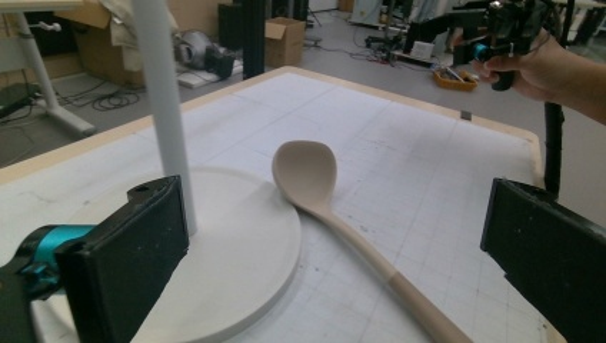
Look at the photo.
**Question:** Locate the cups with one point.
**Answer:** No cups in view.

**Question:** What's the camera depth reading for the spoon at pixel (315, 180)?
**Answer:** Approximately 0.34 m.

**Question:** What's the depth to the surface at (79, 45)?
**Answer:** Approximately 2.13 m.

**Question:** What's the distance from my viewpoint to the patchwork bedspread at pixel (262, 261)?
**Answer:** No patchwork bedspread visible.

